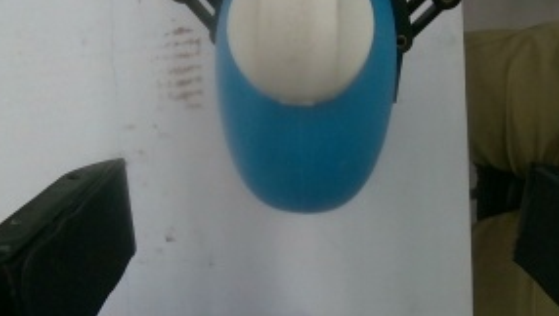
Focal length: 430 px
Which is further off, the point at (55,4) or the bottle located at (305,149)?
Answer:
the point at (55,4)
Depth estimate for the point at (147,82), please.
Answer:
366 mm
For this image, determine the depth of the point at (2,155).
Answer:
375 mm
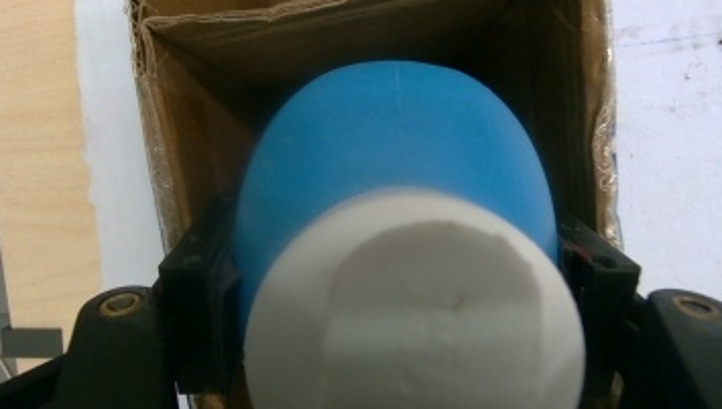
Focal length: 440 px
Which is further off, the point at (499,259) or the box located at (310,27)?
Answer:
the box located at (310,27)
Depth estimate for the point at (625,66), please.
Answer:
248 mm
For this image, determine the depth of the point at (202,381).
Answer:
74 mm
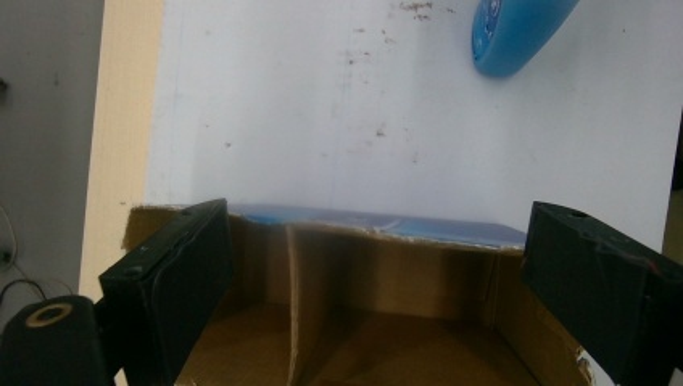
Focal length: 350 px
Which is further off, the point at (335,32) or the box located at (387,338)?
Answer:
the point at (335,32)
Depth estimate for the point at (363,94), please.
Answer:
339 mm
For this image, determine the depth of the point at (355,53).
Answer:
340 mm
